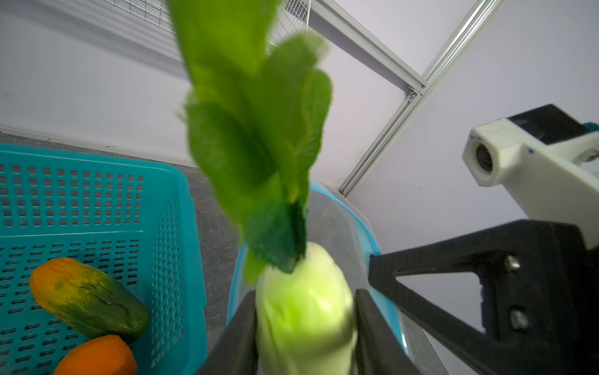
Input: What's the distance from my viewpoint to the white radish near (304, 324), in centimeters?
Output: 7.1
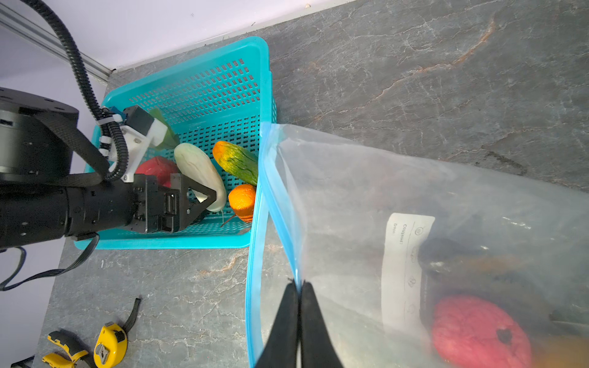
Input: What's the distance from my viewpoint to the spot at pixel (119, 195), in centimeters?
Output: 23.2
